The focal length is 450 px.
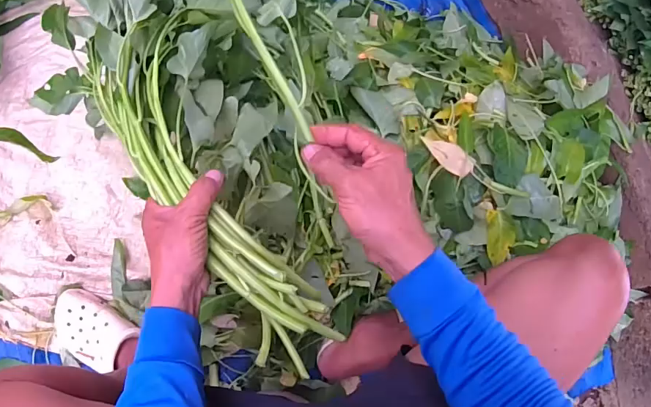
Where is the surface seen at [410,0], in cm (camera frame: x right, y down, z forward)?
(21.5, -49.4, 100.5)

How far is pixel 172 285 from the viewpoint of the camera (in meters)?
0.415

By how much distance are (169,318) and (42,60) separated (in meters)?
0.685

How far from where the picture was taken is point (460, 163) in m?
0.687

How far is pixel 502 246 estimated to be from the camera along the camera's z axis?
26.68 inches

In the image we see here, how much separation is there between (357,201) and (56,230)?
571 mm

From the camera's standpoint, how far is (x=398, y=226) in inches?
14.89

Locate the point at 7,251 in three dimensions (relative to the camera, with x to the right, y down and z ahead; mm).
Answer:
(-541, 67, 632)

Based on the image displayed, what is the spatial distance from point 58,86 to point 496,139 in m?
0.668

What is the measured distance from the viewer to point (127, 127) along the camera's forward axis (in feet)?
1.579

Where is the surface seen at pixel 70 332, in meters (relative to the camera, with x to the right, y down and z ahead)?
(-0.412, 0.202, 0.627)

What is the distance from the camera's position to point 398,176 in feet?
1.291

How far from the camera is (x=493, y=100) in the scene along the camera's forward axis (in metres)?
0.747

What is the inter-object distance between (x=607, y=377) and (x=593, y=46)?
2.592ft

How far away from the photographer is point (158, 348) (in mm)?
383

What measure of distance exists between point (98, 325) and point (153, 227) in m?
0.304

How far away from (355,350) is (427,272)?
330mm

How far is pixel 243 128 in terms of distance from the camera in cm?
59.3
